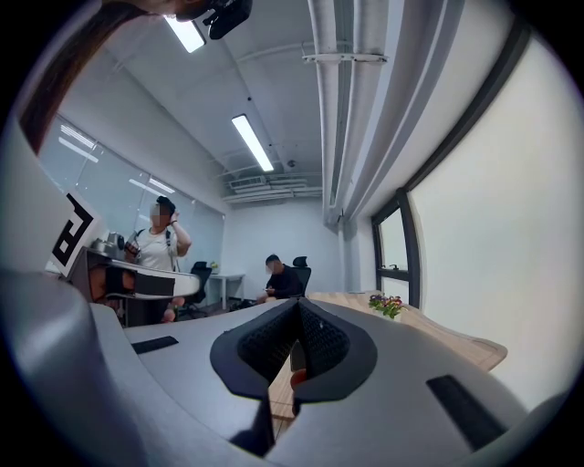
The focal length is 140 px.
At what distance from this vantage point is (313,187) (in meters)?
2.98

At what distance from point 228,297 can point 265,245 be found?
1735mm

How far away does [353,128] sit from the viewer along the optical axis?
2.668 ft

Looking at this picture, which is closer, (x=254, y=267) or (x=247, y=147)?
(x=247, y=147)

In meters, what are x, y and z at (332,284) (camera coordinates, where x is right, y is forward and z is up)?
(0.736, 2.871, -1.137)

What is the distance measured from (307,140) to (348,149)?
1.68 metres

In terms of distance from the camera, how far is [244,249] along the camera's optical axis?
338.4 cm

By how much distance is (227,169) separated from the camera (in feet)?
10.21

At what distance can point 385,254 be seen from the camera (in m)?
1.78

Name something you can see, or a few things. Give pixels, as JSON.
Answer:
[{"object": "pen holder", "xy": [298, 357]}]

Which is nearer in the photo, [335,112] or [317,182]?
[335,112]

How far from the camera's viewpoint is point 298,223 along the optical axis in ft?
10.91

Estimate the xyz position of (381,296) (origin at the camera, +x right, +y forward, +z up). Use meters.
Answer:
(0.447, 0.639, -0.349)

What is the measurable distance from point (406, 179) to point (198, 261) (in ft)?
12.18

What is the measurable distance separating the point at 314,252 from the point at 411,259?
2.19 m

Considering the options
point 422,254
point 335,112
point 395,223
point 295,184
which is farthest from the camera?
point 295,184

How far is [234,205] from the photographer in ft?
12.35

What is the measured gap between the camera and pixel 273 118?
1.86 meters
